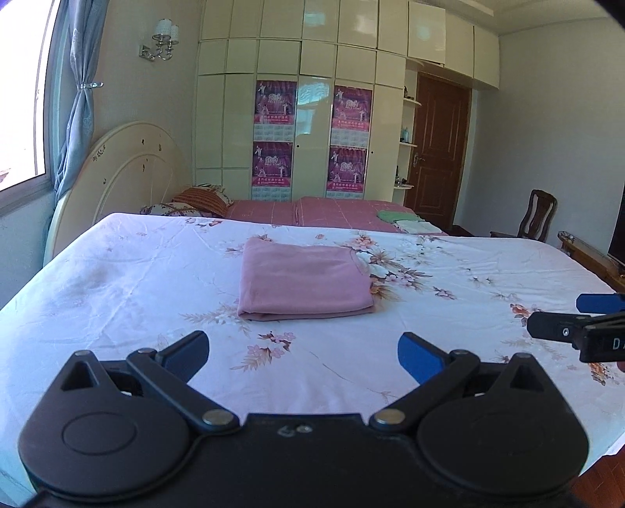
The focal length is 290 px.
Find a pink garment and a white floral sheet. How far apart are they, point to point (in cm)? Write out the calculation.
Pink garment: pixel (285, 281), depth ≈ 52.5 cm
White floral sheet: pixel (140, 281), depth ≈ 52.8 cm
Gap in the image plane ≈ 30.3 cm
Depth gap = 52.8 - 52.5 = 0.3 cm
Straight-line distance = sqrt(gap in the image plane^2 + depth gap^2) = sqrt(30.3^2 + 0.3^2) = 30.3 cm
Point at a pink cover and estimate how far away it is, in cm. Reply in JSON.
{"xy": [313, 212], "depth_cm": 199.0}
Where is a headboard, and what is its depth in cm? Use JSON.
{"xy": [135, 168], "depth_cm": 138.2}
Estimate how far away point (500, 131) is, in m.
2.581
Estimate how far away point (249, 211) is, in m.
2.120
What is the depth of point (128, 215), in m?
0.800
